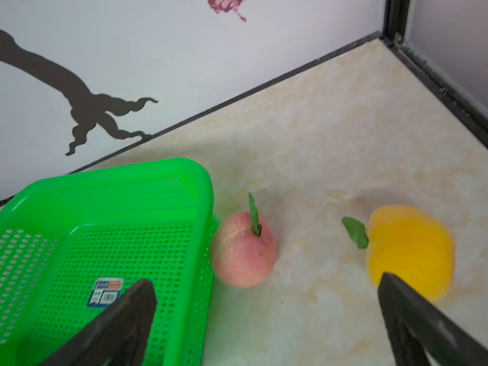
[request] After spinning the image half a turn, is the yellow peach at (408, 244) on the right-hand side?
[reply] No
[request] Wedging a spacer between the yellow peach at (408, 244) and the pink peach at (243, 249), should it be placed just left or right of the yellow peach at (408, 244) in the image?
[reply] Left
